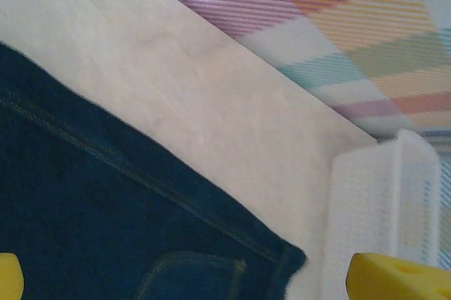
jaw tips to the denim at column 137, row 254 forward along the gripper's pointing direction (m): 0.134
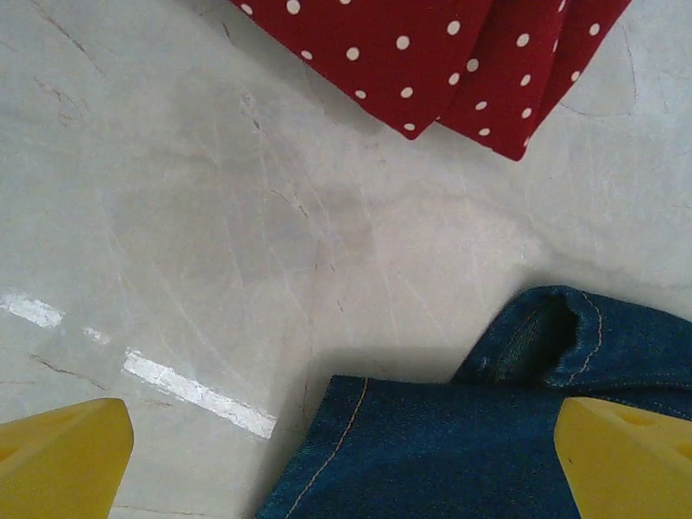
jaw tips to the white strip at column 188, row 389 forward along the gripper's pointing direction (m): 0.053
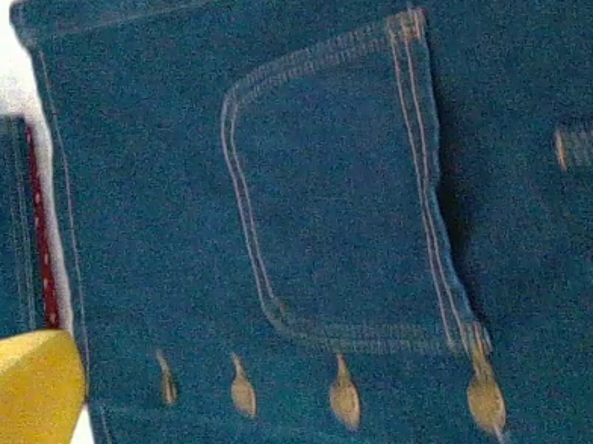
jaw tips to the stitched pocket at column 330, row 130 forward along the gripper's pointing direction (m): 0.169
